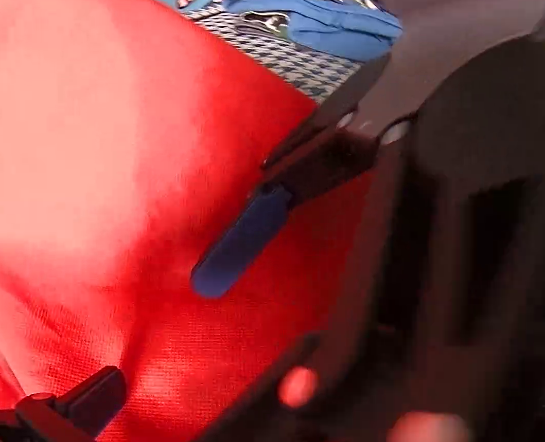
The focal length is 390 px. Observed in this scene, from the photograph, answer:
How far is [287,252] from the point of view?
0.187 m

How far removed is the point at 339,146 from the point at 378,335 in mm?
84

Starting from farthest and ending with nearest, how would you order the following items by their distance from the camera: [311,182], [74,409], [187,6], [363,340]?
[187,6]
[311,182]
[74,409]
[363,340]

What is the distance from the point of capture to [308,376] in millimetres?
66

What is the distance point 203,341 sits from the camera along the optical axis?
6.37 inches

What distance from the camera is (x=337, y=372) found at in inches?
2.43

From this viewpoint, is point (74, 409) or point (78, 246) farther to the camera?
point (78, 246)

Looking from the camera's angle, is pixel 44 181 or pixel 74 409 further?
pixel 44 181

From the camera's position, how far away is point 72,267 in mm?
163

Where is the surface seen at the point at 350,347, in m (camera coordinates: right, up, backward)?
(0.014, -0.022, -0.063)

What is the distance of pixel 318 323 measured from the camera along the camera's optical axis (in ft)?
0.572

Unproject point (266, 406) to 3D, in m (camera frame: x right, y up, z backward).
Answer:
(-0.001, -0.040, -0.076)

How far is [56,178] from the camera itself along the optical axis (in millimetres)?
161

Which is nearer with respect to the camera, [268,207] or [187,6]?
[268,207]

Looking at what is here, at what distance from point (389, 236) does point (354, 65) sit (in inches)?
16.45

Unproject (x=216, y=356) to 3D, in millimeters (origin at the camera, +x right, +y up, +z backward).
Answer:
(-24, -59, -157)

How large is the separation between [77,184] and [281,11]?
40.0cm

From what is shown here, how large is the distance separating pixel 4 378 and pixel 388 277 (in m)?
0.172

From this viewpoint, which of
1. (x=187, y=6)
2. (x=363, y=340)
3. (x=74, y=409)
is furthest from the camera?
(x=187, y=6)

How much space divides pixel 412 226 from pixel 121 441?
13.4 centimetres

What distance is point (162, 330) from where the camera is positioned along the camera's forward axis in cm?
16.2

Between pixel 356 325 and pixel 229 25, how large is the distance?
0.540 m

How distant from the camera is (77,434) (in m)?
0.068
